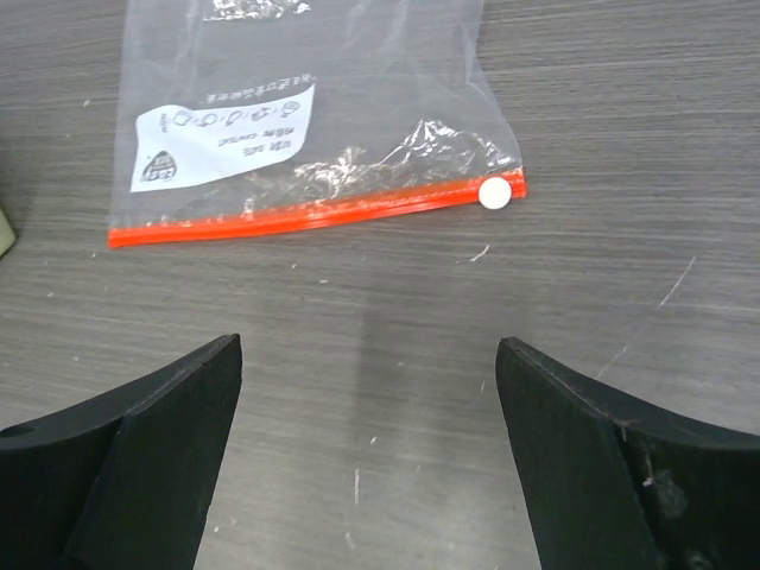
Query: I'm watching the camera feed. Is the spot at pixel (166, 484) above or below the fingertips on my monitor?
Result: In the image, the spot at pixel (166, 484) is below the fingertips.
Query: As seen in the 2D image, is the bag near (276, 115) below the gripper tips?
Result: No.
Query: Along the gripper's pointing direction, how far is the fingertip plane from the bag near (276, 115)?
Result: Roughly 7.1 inches.
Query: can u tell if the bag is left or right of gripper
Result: Looks like left.
